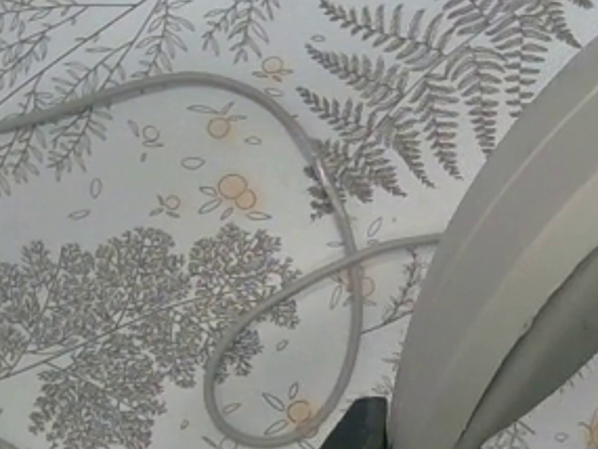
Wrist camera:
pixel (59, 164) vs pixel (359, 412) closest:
pixel (359, 412)
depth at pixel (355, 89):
35 centimetres
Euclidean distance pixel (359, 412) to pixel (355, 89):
24 centimetres
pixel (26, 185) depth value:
34 centimetres
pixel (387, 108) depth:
35 centimetres
